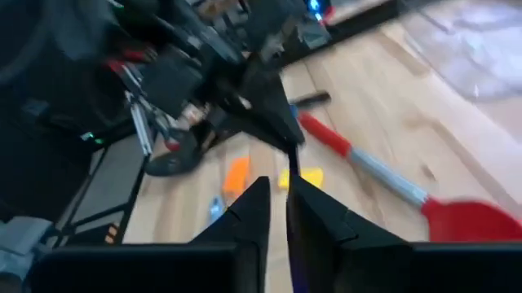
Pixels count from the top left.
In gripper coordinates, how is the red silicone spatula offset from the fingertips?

right: 6.4 in; down: 3.2 in; forward: 3.6 in

